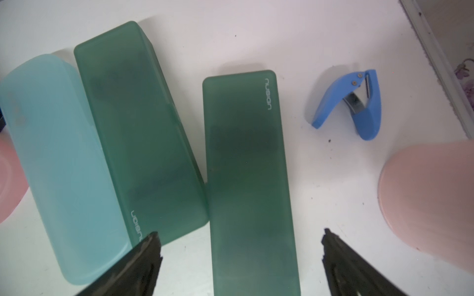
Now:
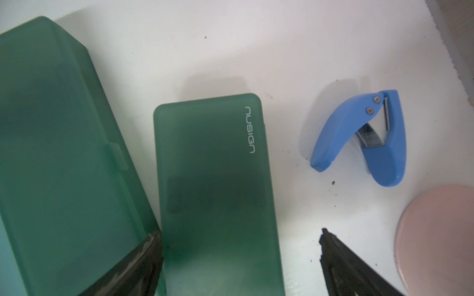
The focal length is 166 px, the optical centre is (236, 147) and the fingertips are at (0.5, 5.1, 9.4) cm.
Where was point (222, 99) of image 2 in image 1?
[249, 73]
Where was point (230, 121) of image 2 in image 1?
[254, 89]
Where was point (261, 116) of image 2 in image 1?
[275, 85]
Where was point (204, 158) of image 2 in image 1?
[236, 114]
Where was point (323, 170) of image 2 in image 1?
[319, 126]
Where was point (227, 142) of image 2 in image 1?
[252, 103]
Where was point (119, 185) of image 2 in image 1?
[177, 132]
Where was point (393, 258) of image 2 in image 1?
[377, 199]
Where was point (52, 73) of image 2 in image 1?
[135, 58]
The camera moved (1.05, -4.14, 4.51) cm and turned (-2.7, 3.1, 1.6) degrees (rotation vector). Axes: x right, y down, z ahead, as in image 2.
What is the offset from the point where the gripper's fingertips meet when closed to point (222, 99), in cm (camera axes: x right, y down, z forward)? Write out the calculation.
In image 1: (249, 73)
Lens distortion: small, but non-square pixels can throw off triangulation
Estimated depth ~ 10.6 cm
Right of the camera ~ -0.9 cm
Down from the camera ~ -2.9 cm
From the fingertips = (right, down, depth) - fingertips = (-0.9, -2.9, 10.6) - (0.5, 5.1, 9.4) = (-1.4, -8.0, 1.2) cm
Would closing now pinch that exact spot? no
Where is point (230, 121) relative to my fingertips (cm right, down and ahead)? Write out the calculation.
In image 1: (254, 89)
Lens distortion: small, but non-square pixels can throw off triangulation
Estimated depth ~ 10.5 cm
Right of the camera = (x - centre x) * depth / focal length = (230 - 236) * 10.5 / 166 = -0.4 cm
Down from the camera = (y - centre y) * depth / focal length = (121 - 147) * 10.5 / 166 = -1.6 cm
From the fingertips = (right, down, depth) - fingertips = (-0.4, -1.6, 10.5) - (0.5, 5.1, 9.4) = (-0.9, -6.7, 1.1) cm
Would closing now pinch that exact spot? no
